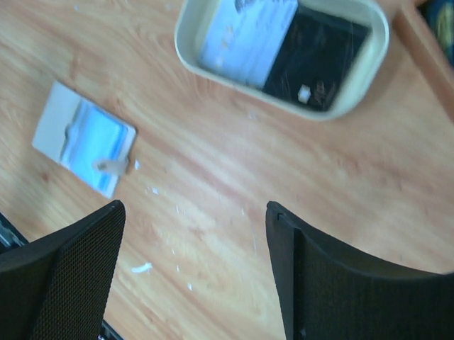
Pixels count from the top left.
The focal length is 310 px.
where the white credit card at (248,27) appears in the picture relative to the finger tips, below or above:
above
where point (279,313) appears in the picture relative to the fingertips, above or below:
below
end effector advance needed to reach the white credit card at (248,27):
22.7 centimeters
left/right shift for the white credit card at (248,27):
right by 4.7 centimeters
